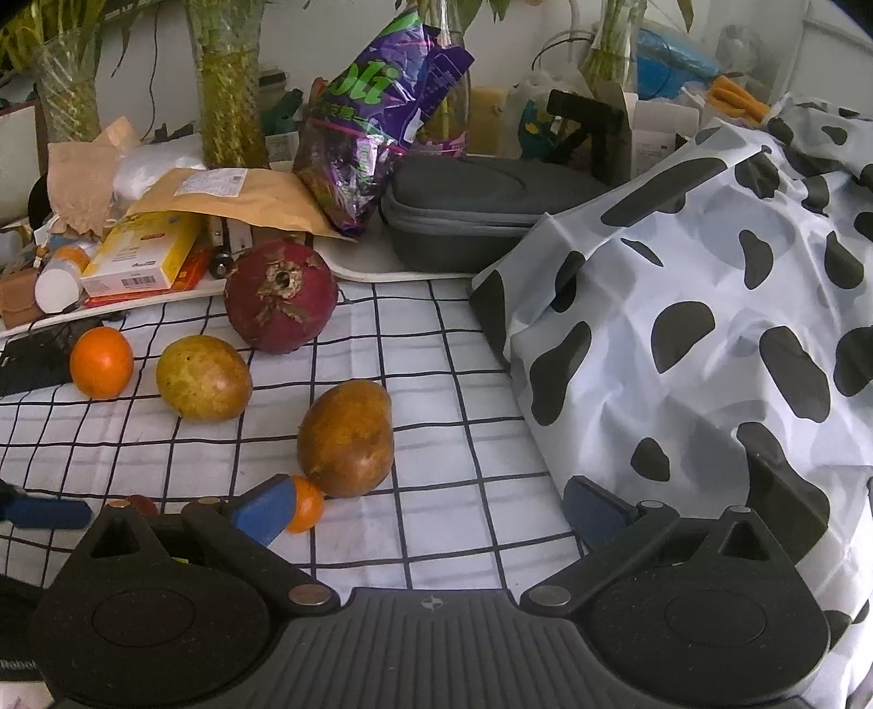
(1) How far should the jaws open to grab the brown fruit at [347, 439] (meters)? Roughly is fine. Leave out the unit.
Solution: 0.05
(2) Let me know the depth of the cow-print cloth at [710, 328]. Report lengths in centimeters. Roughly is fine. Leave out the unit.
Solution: 20
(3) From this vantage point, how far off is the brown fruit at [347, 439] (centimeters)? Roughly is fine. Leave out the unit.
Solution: 19
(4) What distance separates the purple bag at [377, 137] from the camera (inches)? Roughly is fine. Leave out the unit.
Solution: 12
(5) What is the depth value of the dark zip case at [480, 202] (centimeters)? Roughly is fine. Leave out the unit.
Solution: 28
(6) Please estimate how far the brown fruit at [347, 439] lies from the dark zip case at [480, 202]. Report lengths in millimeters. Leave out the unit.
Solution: 194
